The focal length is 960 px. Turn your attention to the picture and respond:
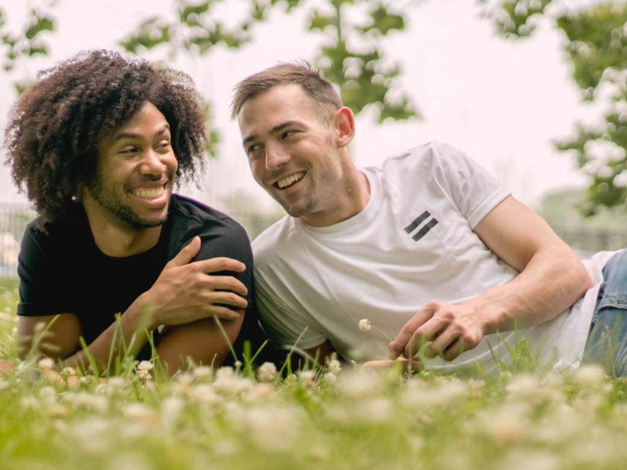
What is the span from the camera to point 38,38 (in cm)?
843

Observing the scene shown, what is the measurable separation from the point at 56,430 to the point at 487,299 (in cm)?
184

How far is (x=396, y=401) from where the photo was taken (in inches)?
86.8

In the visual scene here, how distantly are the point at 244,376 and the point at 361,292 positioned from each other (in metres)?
0.67

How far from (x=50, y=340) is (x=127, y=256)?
0.44m

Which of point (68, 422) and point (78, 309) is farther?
point (78, 309)

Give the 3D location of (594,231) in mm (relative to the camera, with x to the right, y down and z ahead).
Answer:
(13063, -190, 44947)

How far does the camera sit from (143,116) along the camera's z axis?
3856mm

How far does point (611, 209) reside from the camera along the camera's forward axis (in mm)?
23142

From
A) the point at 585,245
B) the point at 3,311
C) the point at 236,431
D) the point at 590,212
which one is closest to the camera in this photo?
the point at 236,431

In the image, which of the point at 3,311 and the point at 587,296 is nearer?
the point at 587,296

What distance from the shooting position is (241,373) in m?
3.79

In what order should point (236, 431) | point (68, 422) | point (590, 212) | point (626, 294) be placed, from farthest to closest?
point (590, 212) → point (626, 294) → point (68, 422) → point (236, 431)

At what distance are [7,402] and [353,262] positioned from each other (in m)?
1.78

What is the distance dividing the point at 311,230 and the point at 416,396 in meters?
2.11

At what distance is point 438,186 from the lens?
4.09 meters

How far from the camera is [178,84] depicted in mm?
4361

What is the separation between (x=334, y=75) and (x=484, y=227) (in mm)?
4026

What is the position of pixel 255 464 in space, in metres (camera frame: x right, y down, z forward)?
(-0.09, 0.34, 1.47)

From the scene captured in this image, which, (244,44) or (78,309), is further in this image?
(244,44)

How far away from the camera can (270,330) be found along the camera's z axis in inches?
162

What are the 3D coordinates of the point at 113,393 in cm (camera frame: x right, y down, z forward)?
(-55, 43, 267)

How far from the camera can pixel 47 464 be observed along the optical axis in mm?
1538
